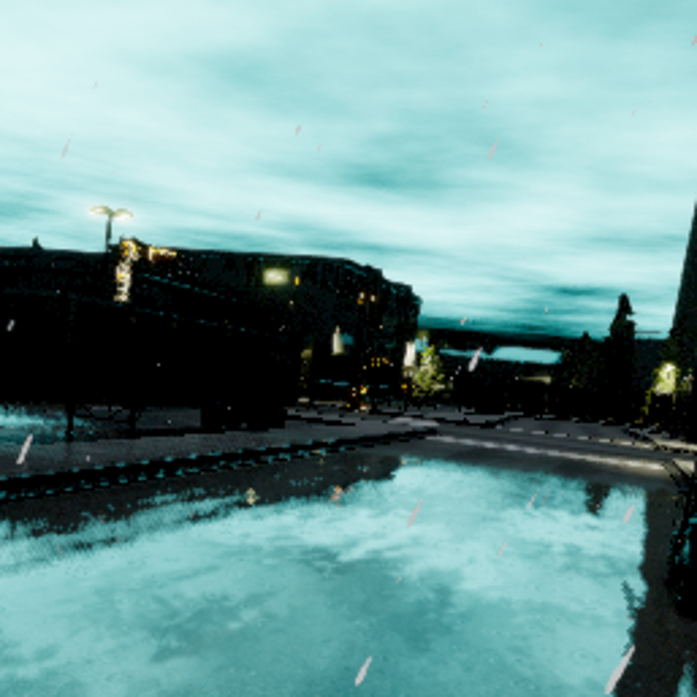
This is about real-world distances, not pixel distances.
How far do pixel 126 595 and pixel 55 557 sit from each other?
1656mm

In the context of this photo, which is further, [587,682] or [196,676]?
[587,682]

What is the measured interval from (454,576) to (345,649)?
13.1 ft

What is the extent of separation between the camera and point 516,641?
342 inches

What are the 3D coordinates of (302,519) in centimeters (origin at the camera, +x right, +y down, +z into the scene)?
(-83, 296, 1441)

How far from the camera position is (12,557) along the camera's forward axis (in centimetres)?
944

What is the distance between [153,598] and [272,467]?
42.6ft

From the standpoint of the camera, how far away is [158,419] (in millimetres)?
34427

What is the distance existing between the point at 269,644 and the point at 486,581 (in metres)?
4.55

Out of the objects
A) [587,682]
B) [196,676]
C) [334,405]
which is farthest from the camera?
[334,405]

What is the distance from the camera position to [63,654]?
21.6ft

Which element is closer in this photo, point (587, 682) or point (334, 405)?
point (587, 682)

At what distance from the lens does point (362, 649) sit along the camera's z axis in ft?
25.4

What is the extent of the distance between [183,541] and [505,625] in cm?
455

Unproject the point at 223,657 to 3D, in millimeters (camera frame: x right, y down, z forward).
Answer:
(-1071, 2640, 7026)

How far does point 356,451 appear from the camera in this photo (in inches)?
1154

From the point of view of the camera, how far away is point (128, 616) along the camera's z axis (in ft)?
25.6

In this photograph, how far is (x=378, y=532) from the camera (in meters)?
14.0

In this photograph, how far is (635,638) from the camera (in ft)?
30.8

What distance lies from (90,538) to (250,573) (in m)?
2.36

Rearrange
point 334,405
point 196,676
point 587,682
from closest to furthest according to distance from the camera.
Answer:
point 196,676 → point 587,682 → point 334,405

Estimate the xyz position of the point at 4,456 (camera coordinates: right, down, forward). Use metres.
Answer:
(-6.54, 2.11, 15.73)
